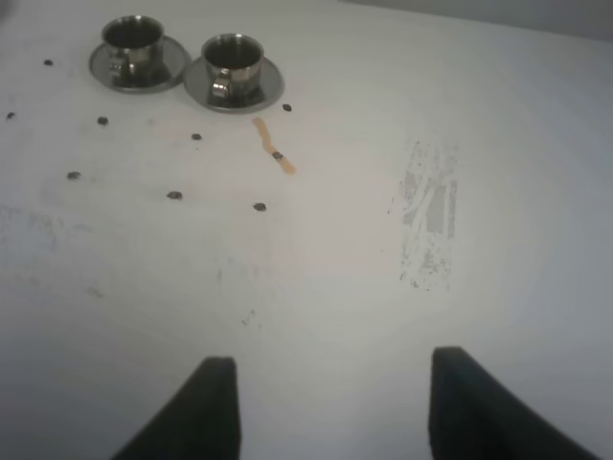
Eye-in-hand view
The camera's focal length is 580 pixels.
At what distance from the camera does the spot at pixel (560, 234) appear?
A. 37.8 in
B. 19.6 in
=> B
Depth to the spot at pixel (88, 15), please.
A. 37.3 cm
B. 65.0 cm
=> B
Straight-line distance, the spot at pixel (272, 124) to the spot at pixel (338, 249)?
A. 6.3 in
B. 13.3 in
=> A
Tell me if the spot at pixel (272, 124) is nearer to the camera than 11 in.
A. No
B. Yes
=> A
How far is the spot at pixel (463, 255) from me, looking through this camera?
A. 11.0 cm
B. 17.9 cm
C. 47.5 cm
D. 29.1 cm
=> C
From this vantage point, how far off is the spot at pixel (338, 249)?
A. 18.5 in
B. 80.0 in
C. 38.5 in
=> A
